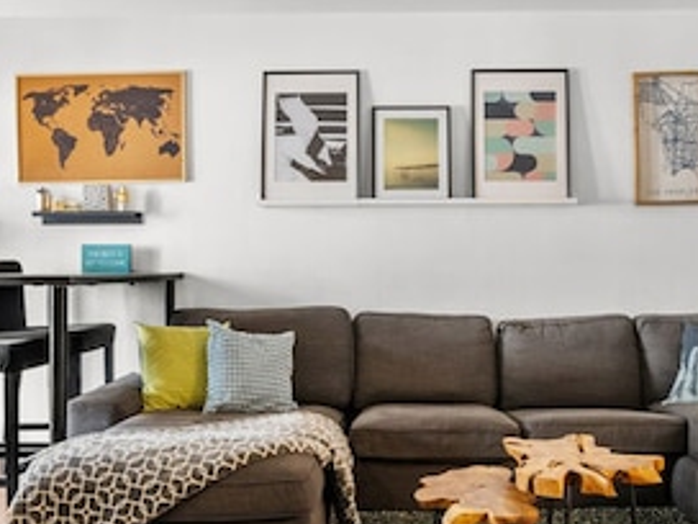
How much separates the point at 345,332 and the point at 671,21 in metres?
2.41

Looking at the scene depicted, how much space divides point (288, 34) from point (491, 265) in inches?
64.7

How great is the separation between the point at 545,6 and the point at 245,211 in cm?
191

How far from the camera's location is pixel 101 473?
10.5ft

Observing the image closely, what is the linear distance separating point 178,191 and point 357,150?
992 mm

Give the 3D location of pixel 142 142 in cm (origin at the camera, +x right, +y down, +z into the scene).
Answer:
(-110, -64, 528)

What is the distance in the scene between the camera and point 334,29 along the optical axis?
5.21 meters

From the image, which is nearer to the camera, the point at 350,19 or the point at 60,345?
the point at 60,345

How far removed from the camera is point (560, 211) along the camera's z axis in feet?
16.8

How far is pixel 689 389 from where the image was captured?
4369mm

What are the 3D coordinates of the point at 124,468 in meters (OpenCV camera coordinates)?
(-0.73, 0.67, 3.20)

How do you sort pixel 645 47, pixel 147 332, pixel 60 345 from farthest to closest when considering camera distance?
pixel 645 47, pixel 147 332, pixel 60 345

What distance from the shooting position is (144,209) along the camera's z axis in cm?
529

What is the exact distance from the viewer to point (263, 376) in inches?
167

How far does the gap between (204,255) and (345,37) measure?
1390 millimetres

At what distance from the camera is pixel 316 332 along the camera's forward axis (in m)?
4.74

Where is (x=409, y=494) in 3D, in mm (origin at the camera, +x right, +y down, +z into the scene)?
(258, 981, 4104)

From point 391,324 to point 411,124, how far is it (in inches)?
43.0

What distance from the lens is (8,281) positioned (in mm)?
3506

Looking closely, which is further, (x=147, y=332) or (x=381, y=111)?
(x=381, y=111)

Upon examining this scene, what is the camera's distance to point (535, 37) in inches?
203

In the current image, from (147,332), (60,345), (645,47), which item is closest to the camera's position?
(60,345)

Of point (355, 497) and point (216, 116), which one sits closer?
point (355, 497)
